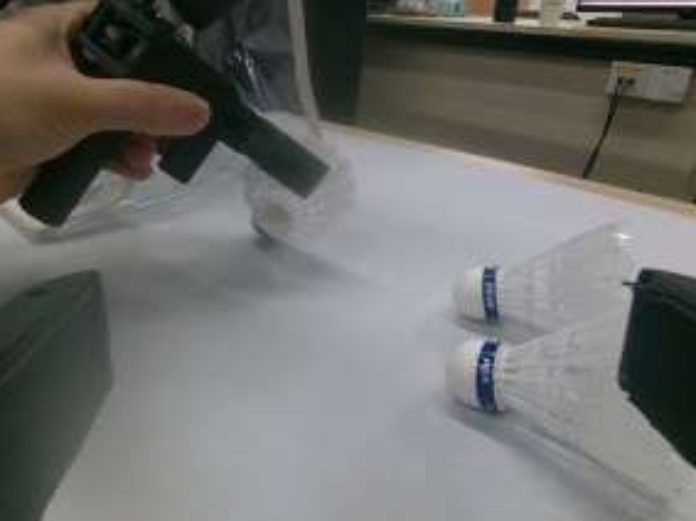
From the lens, the surface at <345, 195> is about 318 mm away.
Looking at the surface at <197, 401> and the white shuttlecock at pixel <296, 212>, the camera sits closer to the surface at <197, 401>.
Between the surface at <316, 355> and the surface at <239, 163>, the more distant from the lens is the surface at <239, 163>.
In camera coordinates, the surface at <89, 30> has a depth of 207 mm.
